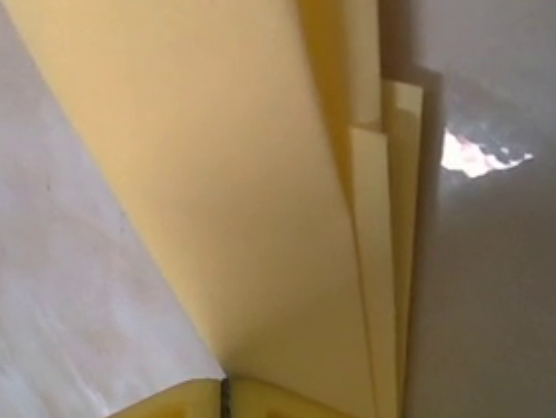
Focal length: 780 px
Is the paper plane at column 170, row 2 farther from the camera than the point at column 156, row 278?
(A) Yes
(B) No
(B)
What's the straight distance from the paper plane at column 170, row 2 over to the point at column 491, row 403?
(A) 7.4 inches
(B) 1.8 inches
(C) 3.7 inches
(B)
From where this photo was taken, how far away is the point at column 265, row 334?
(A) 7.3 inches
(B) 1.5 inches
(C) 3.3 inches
(C)
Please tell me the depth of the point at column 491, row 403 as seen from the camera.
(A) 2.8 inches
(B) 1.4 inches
(A)
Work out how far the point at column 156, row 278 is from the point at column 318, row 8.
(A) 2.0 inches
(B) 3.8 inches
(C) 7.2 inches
(A)
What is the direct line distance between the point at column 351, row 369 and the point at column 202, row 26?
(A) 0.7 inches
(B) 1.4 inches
(B)
